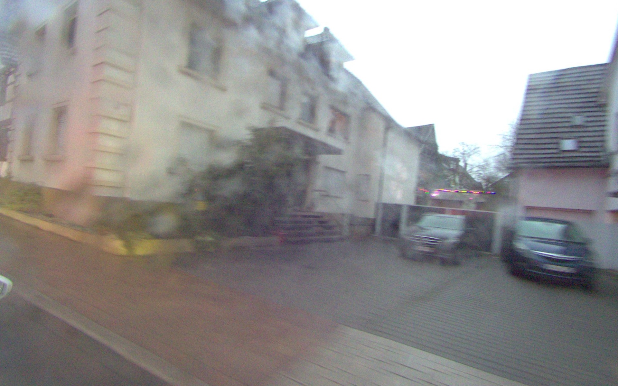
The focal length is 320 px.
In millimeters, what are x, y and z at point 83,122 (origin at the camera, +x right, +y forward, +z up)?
(-5379, 7526, 1803)

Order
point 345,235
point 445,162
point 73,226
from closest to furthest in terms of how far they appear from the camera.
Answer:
1. point 73,226
2. point 345,235
3. point 445,162

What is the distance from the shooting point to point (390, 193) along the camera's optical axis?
56.5 feet

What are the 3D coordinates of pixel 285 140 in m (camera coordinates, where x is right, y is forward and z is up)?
(-0.71, 9.26, 1.72)

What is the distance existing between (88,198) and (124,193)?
0.72 meters

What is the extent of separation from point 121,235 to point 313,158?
8.94 meters

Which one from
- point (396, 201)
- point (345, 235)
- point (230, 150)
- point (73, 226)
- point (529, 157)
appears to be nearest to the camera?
point (73, 226)

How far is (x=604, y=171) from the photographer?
12604 mm

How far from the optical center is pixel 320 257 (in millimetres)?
8280

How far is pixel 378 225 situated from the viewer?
51.7ft

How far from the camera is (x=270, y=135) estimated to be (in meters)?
8.55

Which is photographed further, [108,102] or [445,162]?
[445,162]

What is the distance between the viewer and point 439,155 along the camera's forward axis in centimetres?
3812

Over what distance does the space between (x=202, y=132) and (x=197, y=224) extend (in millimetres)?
3492

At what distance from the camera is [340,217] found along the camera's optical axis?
51.0ft

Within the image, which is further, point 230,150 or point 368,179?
point 368,179

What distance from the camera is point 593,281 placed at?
7198 millimetres

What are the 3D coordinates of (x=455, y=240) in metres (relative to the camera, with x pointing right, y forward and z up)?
(4.21, 9.23, -1.08)

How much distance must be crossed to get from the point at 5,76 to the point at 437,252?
717 inches

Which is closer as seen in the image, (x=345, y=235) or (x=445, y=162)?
(x=345, y=235)

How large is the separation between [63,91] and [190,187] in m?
4.38

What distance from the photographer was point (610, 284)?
866 centimetres

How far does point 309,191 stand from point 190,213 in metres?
7.17
